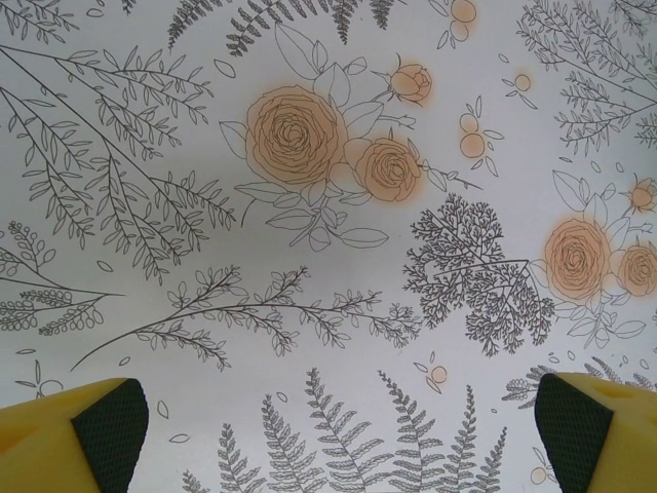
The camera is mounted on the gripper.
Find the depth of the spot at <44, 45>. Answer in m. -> 0.135 metres
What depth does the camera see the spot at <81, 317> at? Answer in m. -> 0.136 metres
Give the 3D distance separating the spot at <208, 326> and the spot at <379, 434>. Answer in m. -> 0.083 metres
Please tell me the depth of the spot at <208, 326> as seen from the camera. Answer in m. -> 0.147 metres
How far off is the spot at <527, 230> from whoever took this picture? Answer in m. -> 0.186 metres
